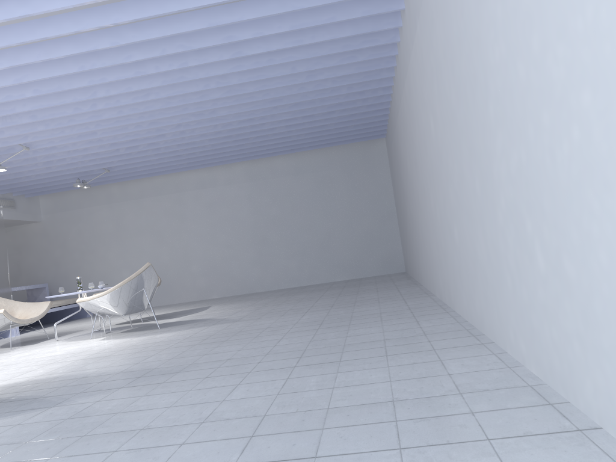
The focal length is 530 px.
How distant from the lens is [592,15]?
1182mm

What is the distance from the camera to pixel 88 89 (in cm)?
538

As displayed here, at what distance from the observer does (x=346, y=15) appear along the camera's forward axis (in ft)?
14.4

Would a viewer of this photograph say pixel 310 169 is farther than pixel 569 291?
Yes

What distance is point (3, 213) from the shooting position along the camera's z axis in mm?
9654

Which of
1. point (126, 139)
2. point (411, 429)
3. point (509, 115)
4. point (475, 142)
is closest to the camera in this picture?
point (411, 429)

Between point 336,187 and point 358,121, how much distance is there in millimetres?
2081

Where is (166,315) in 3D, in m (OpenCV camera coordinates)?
(-2.07, 1.23, 7.78)

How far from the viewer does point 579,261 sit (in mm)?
1469

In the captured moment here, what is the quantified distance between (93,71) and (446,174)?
11.4 feet

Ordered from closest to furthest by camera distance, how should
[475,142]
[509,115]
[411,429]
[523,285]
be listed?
[411,429]
[509,115]
[523,285]
[475,142]

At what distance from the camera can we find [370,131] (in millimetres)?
8881

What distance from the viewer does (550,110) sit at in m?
1.52

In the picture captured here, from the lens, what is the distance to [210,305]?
8426 mm

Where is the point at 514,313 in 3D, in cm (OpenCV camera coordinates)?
(88, 35, 227)

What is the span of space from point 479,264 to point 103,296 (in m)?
4.29

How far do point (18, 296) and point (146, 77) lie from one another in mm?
7478

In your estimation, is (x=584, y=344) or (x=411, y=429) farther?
(x=411, y=429)

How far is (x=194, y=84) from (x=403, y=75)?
217 cm

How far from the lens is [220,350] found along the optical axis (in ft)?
12.6

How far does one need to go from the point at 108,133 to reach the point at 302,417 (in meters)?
5.80

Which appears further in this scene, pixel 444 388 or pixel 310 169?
pixel 310 169

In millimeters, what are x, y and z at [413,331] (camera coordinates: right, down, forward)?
(681, 650, 3443)
